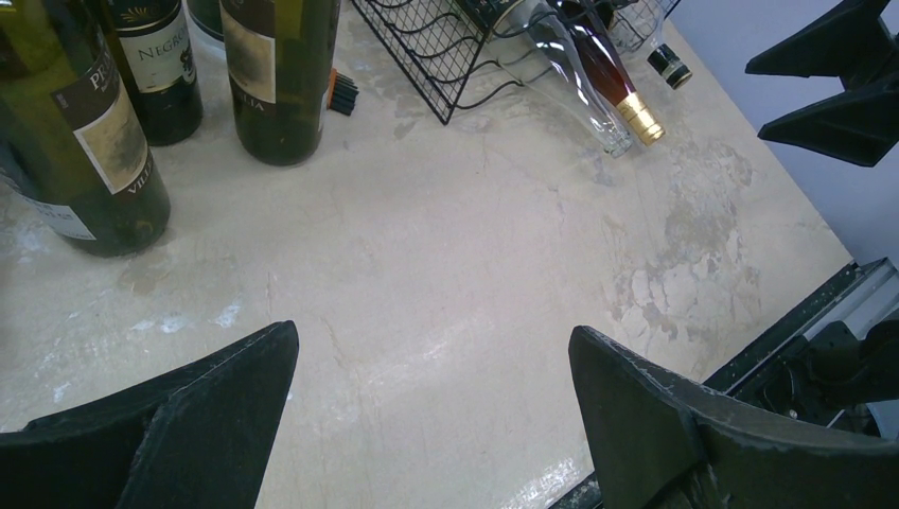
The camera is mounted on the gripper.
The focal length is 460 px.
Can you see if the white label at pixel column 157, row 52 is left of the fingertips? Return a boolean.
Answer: True
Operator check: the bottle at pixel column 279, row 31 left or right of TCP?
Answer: Left
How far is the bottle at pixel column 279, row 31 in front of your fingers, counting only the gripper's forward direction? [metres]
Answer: 0.210 metres
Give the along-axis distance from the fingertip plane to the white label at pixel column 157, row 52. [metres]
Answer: 0.224 metres
